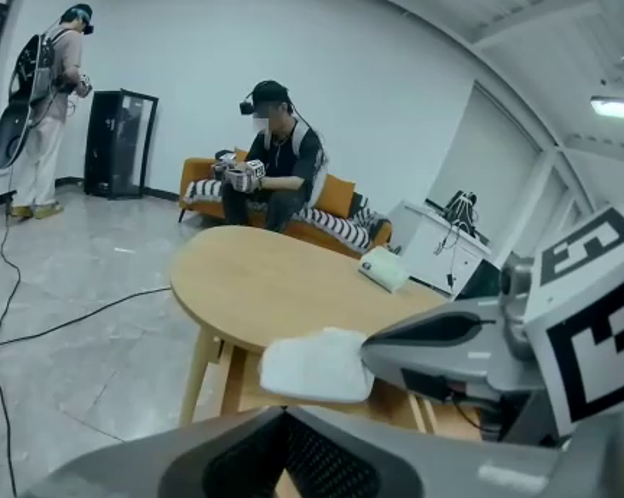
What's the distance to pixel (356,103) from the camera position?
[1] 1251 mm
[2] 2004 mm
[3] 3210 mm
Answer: 2
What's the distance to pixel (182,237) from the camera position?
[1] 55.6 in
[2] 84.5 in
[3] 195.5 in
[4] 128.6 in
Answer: 1
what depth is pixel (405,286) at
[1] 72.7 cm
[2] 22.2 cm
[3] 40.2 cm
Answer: 1
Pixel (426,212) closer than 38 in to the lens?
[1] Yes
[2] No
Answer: 2
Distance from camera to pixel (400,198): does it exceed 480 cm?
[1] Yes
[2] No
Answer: 2
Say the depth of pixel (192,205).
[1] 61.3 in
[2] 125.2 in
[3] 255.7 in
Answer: 1
